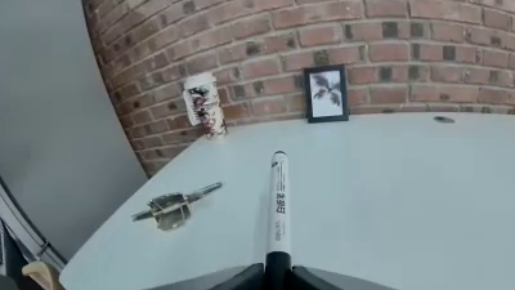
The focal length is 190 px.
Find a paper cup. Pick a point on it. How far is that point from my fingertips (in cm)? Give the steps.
Where the fingertips would meet: pixel (266, 265), depth ≈ 10.7 cm
Paper cup: pixel (202, 103), depth ≈ 48.3 cm
Ahead = object depth - fingertip depth = 48.3 - 10.7 = 37.6 cm
Right of the fingertips ≈ -19.5 cm
Down from the fingertips ≈ -23.8 cm
Straight-line distance = √(ahead² + right² + down²) = √(37.6² + (-19.5)² + (-23.8)²) = 48.6 cm
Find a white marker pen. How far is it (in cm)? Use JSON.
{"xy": [278, 204], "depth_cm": 13.8}
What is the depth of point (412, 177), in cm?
26.0
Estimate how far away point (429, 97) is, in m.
0.451
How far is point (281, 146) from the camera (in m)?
0.430
